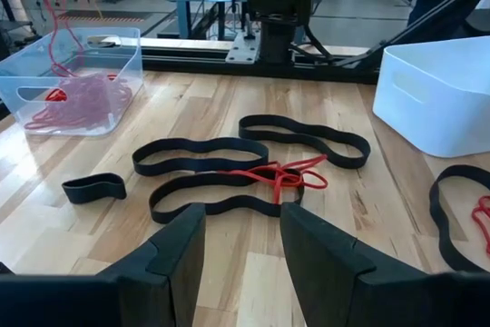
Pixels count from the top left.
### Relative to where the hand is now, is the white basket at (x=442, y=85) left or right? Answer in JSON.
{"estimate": "right"}

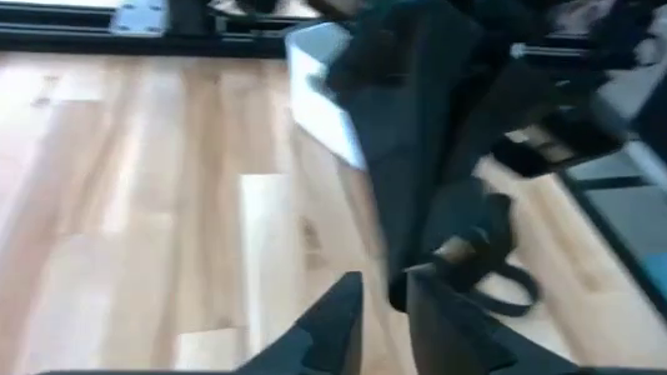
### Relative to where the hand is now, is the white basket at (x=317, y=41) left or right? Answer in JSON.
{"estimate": "left"}

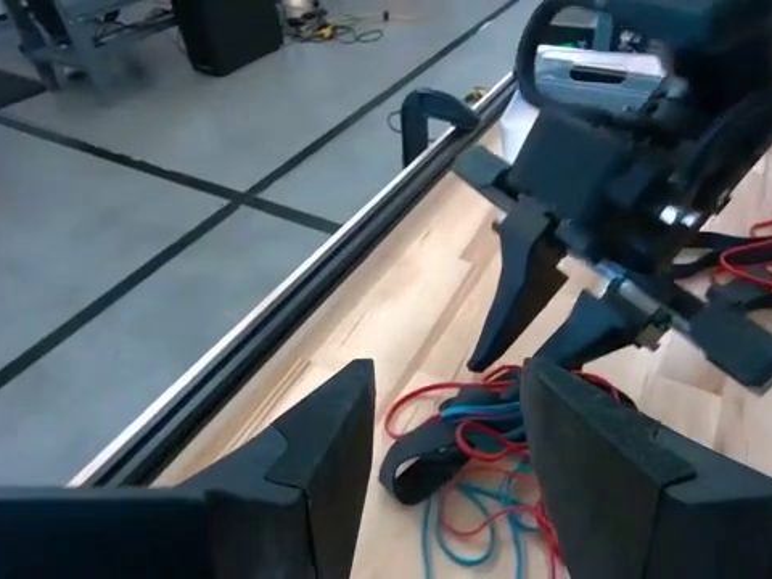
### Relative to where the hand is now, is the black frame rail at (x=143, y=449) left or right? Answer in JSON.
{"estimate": "left"}

